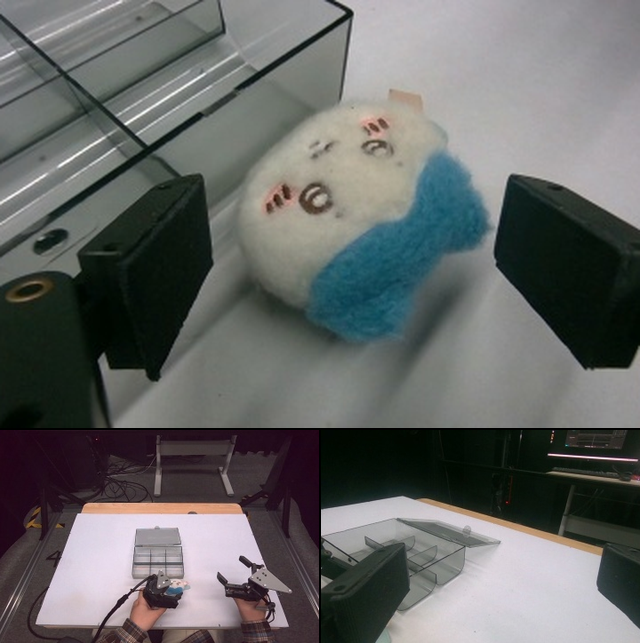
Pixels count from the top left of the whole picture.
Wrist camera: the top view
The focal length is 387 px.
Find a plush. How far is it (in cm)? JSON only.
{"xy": [358, 214], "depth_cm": 8.9}
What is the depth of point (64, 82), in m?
0.121
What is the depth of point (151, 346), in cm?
6.8
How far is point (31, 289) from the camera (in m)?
0.059
